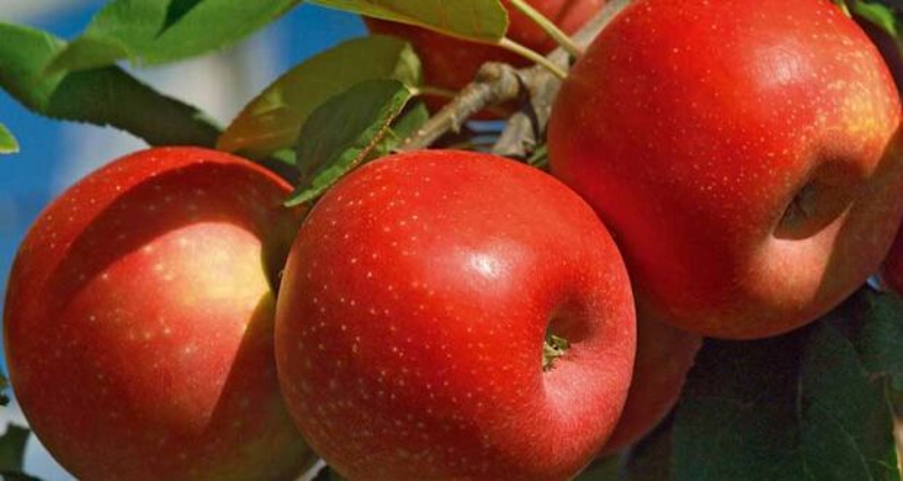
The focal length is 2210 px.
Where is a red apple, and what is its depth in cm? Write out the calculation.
Pixel: (654, 379)
Edge pixels: (622, 449), (675, 328)
Apparent size = √((675 - 622)² + (449 - 328)²) = 132 px
Physical size ≈ 3.1 cm
Depth = focal length · physical size / apparent size = 2210 · 3.1 / 132 = 51.9 cm
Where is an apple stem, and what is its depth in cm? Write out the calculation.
Pixel: (532, 57)
Edge pixels: (501, 40), (567, 76)
Apparent size = √((567 - 501)² + (76 - 40)²) = 75 px
Physical size ≈ 1.7 cm
Depth = focal length · physical size / apparent size = 2210 · 1.7 / 75 = 50.1 cm
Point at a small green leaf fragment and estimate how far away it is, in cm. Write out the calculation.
Pixel: (315, 91)
Edge pixels: (217, 146), (405, 42)
Apparent size = √((405 - 217)² + (146 - 42)²) = 215 px
Physical size ≈ 5.1 cm
Depth = focal length · physical size / apparent size = 2210 · 5.1 / 215 = 52.4 cm
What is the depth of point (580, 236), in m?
0.46
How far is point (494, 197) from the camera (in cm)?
45.6
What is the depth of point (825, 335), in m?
0.52
